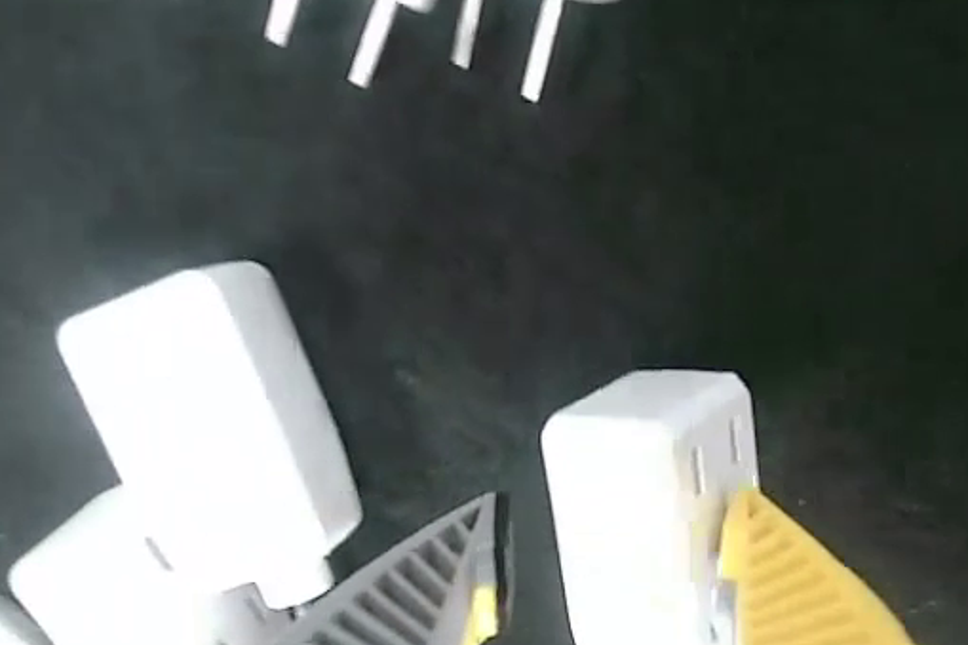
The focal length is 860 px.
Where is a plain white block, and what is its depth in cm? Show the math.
Location: (193, 375)
Edge pixels: (154, 284), (289, 603)
Size in the image = √((289 − 154)² + (603 − 284)²) = 346 px
True size ≈ 5.8 cm
Depth = focal length × true size / size in the image = 860 × 5.8 / 346 = 14.4 cm
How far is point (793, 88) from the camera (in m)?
0.125
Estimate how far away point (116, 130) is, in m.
0.146
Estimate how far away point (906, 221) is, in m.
0.128
